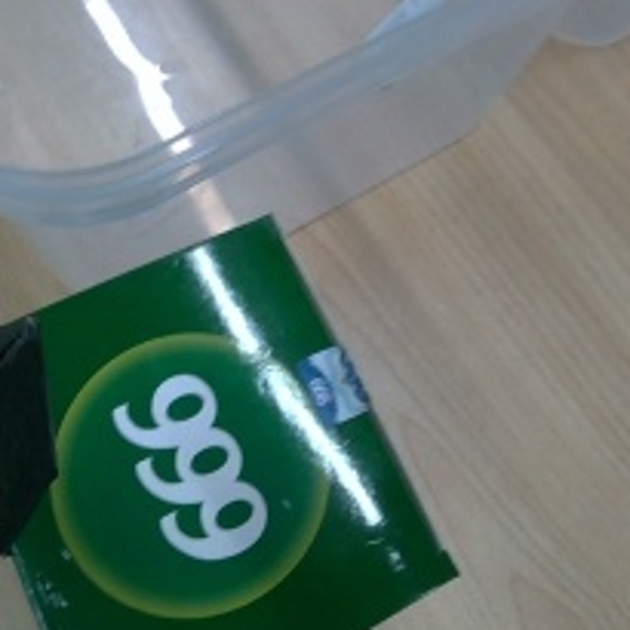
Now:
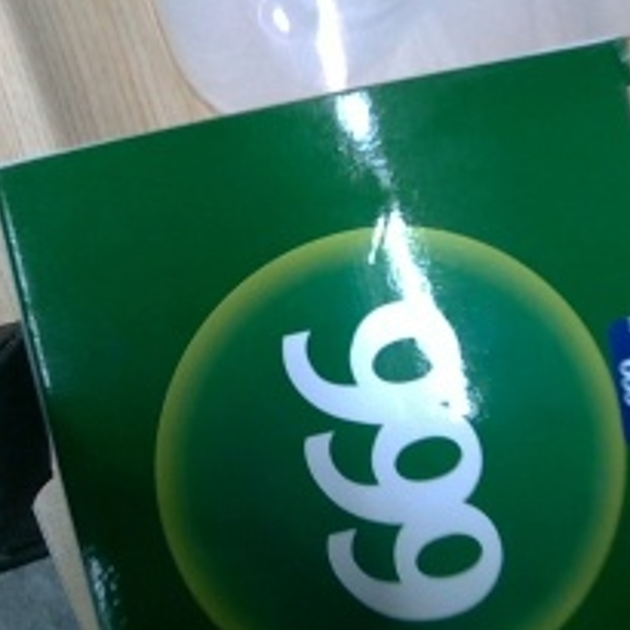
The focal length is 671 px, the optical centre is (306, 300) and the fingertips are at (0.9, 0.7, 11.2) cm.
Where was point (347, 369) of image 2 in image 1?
[152, 419]
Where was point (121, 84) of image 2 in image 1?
[17, 299]
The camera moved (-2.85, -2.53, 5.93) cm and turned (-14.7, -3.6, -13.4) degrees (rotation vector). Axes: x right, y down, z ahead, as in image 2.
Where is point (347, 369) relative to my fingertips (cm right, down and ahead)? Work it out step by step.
Same point in image 1: (152, 419)
Lens distortion: small
Corrected for the turn = (152, 419) rotated by (14.7, 3.6, 13.4) degrees = (193, 213)
Parallax in y = 213 − 369 = -156 px
Pixels from centre = 213 − 300 = -87 px
Depth = (focal length × move down − pixels from centre × move ahead) / parallax = (671 × (-2.53) − (-87) × 5.93) / (-156) = (-1697.63 − (-515.91)) / (-156) = -1181.72 / (-156) = 7.6 cm
Right of the camera = (x − centre x) × depth / focal length = (347 − 306) × 7.6 / 671 = 0.5 cm
Down from the camera = (y − centre y) × depth / focal length = (369 − 300) × 7.6 / 671 = 0.8 cm
Offset = (right, down, depth) − fingertips = (0.5, 0.8, 7.6) − (0.9, 0.7, 11.2) = (-0.4, 0.1, -3.6) cm
Is that point where the fingertips would close? maybe
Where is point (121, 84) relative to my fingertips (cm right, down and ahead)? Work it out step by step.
Same point in image 1: (17, 299)
Lens distortion: small
Corrected for the turn = (17, 299) rotated by (14.7, 3.6, 13.4) degrees = (82, 62)
Parallax in x = 82 − 121 = -39 px
Pixels from centre = 82 − 306 = -224 px
Depth = (focal length × move right − pixels from centre × move ahead) / parallax = (671 × (-2.85) − (-224) × 5.93) / (-39) = (-1912.35 − (-1328.32)) / (-39) = -584.03 / (-39) = 15.0 cm
Right of the camera = (x − centre x) × depth / focal length = (121 − 306) × 15.0 / 671 = -4.1 cm
Down from the camera = (y − centre y) × depth / focal length = (84 − 300) × 15.0 / 671 = -4.8 cm
Offset = (right, down, depth) − fingertips = (-4.1, -4.8, 15.0) − (0.9, 0.7, 11.2) = (-5.0, -5.5, 3.8) cm
Is that point where the fingertips would close? no
